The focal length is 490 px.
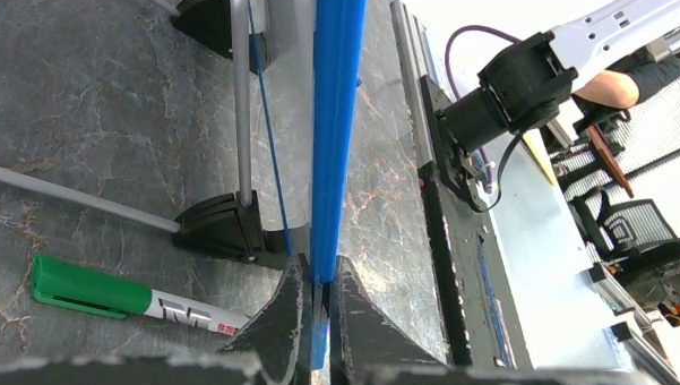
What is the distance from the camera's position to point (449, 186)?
52.1 centimetres

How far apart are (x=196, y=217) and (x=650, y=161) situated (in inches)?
184.33

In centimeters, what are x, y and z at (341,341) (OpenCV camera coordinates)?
(0.0, 2.5, 8.3)

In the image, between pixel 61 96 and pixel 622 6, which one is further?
pixel 622 6

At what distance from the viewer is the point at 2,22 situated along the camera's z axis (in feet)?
0.672

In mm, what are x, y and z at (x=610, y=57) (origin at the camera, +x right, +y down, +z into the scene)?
(274, -137, 503)

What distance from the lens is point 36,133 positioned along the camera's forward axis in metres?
0.192

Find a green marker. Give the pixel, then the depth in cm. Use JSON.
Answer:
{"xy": [126, 294], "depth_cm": 17.7}

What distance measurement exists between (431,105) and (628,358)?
22.37 inches

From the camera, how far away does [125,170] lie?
217 millimetres

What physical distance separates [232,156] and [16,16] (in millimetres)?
119

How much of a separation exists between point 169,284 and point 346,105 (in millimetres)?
158

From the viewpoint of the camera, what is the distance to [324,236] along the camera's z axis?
0.100 metres

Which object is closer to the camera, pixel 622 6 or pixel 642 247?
pixel 622 6

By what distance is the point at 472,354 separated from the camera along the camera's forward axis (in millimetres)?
377

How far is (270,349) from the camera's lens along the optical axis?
0.255 feet

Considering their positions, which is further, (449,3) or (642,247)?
(642,247)

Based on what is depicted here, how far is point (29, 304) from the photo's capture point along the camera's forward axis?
15.9cm
